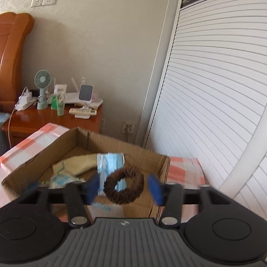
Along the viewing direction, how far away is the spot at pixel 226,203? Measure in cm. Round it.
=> 7 cm
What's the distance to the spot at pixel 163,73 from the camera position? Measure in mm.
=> 875 mm
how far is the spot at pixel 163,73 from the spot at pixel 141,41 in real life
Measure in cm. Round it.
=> 24 cm
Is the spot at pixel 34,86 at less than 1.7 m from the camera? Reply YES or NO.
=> YES
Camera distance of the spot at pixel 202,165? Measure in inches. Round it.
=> 18 in
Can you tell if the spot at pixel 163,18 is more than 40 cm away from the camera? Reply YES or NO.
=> YES
